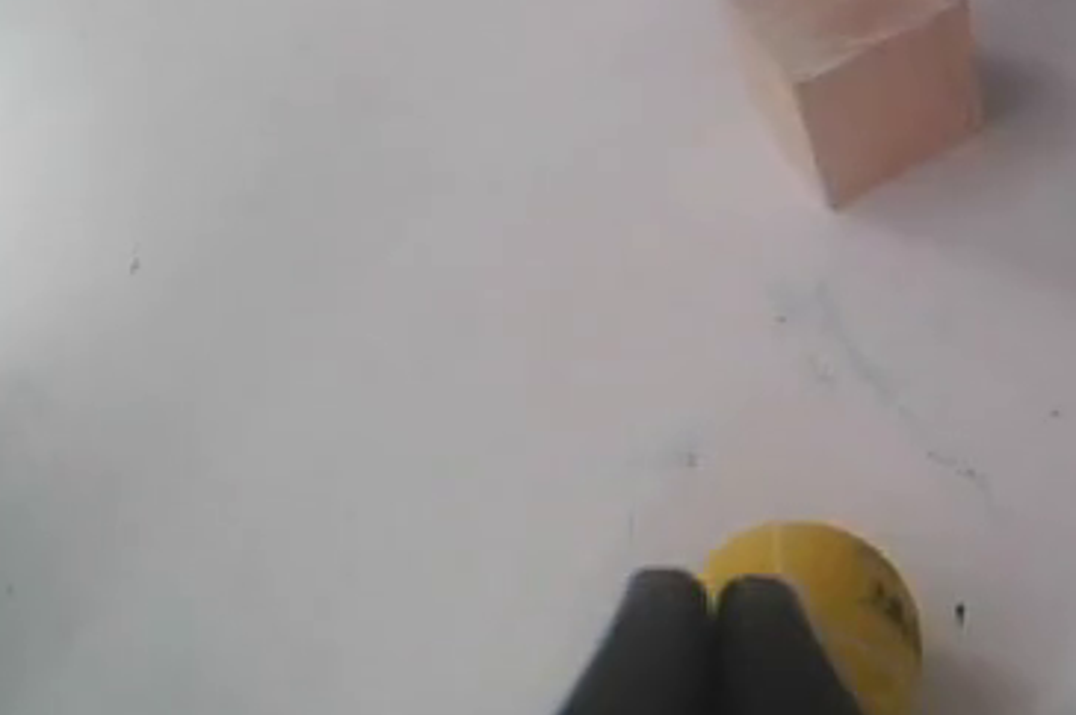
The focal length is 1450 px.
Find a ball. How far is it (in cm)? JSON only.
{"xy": [846, 601], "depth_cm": 33.6}
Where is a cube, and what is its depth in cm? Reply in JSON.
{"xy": [852, 48], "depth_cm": 43.1}
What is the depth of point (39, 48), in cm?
64.6
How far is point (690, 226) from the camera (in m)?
0.48
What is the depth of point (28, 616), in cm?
46.0
